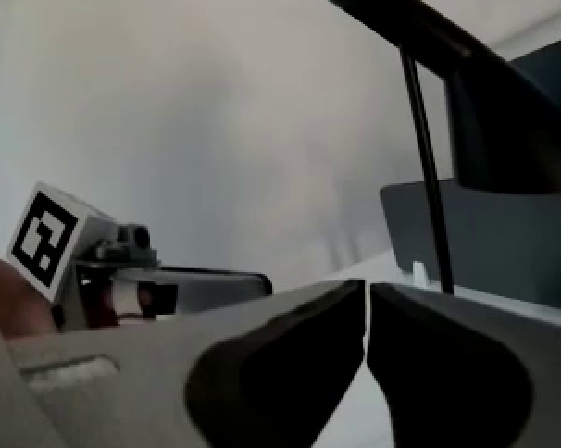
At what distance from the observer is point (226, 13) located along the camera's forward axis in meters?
1.516

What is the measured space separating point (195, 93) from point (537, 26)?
3.295 meters

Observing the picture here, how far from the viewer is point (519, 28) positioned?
1693mm

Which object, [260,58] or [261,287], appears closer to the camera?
[261,287]

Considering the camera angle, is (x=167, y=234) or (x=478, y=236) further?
(x=167, y=234)

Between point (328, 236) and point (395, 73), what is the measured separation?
134.2 centimetres

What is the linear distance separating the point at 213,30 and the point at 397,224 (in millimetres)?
1615

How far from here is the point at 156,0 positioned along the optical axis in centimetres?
141.0

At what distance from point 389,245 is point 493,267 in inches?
54.20

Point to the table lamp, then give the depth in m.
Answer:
(419, 39), 0.164 m

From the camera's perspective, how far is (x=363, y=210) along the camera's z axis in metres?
1.740

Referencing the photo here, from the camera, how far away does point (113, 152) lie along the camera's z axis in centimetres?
141.9

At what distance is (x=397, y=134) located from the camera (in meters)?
1.791

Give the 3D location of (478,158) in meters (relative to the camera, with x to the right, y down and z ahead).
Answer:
(0.136, -0.040, 0.158)

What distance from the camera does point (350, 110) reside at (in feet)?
5.609

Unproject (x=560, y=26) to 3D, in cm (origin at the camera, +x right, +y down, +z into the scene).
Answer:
(276.5, -187.2, 142.5)

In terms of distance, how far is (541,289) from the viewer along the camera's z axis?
35.7cm
